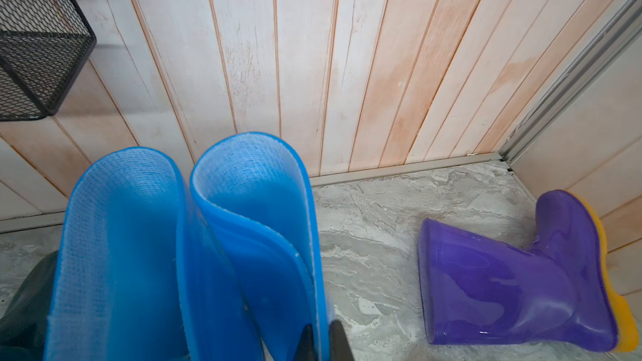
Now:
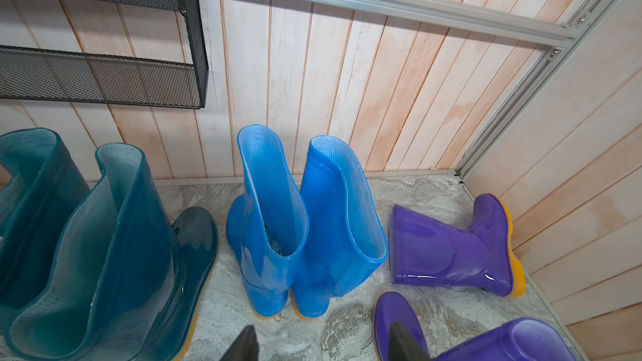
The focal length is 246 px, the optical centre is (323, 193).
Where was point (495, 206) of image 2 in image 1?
[572, 208]
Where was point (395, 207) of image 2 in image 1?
[427, 221]
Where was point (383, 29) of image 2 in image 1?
out of view
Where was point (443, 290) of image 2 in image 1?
[505, 346]
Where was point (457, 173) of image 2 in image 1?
[502, 157]
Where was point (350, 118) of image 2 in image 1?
[355, 98]
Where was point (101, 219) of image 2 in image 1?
out of view
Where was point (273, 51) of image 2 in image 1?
[218, 0]
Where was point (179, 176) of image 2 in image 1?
hidden
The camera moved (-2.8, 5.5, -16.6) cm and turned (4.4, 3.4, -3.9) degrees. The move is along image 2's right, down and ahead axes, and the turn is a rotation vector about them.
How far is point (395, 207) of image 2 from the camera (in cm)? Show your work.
Same point in image 1: (427, 221)
Lens distortion: small
Without the rotation = (427, 221) rotated by (-4.4, -3.4, 3.9) degrees = (409, 246)
Shift in y = 246 - 207 = 39 px
Pixels from centre = 246 - 193 = 53 px
Depth = (focal length * move down - pixels from centre * move ahead) / shift = (246 * 5.5 - 53 * (-16.6)) / 39 = (1353 - (-879.8)) / 39 = 2232.8 / 39 = 57.3 cm
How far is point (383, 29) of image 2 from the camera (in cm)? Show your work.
Same point in image 1: out of view, so can't triangulate
Estimated depth: about 45.3 cm
